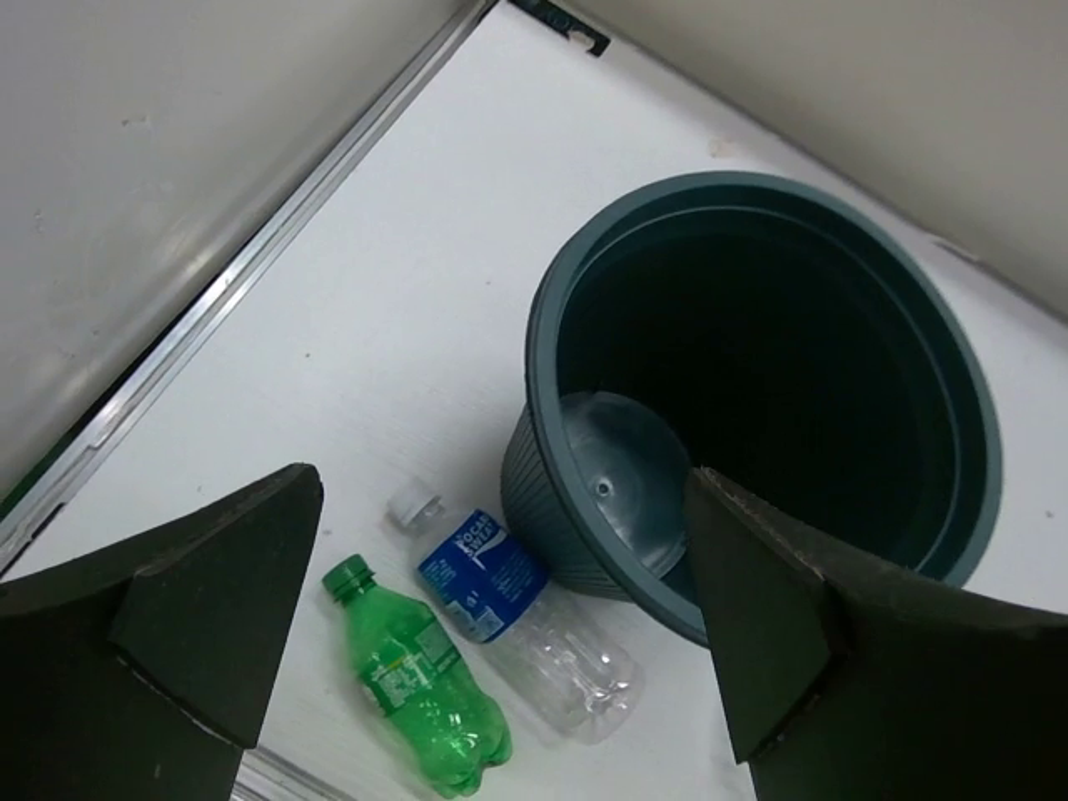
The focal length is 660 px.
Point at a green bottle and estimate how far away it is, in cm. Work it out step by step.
Pixel: (406, 659)
Endpoints: (374, 699), (453, 646)
Size in the image = sqrt((453 - 374)^2 + (699 - 646)^2) = 95 px
Physical size ≈ 5.6 cm
Depth = focal length * physical size / size in the image = 660 * 5.6 / 95 = 38.9 cm
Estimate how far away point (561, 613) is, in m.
0.479
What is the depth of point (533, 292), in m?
0.559
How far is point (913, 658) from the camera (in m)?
0.059
